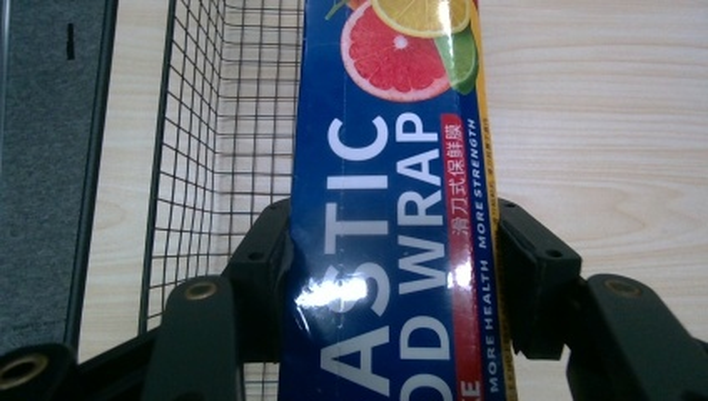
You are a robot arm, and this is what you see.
[INFO] greater camera distance (the spot at (645, 111), the spot at (343, 278)): spot at (645, 111)
[INFO] the spot at (391, 231) z distance from camera (m): 0.082
[INFO] depth to the spot at (306, 111) (m): 0.093
